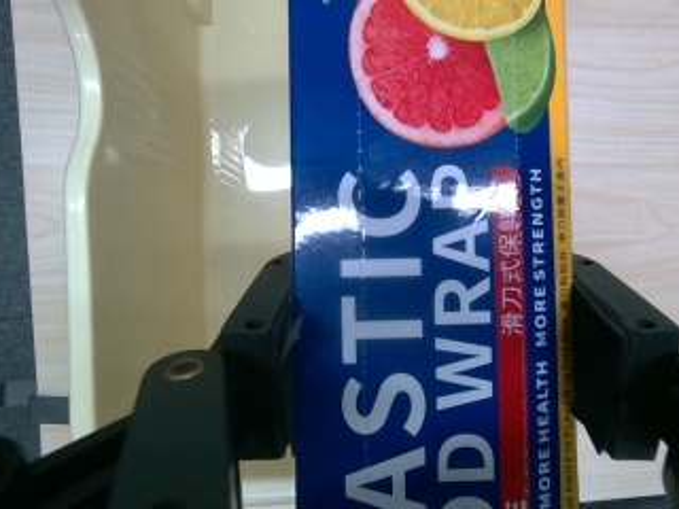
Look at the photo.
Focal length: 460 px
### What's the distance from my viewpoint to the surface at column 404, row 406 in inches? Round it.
3 inches

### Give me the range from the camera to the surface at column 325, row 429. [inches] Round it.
3 inches

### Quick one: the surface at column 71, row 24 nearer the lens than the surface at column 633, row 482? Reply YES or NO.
YES

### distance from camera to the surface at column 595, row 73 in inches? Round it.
14 inches

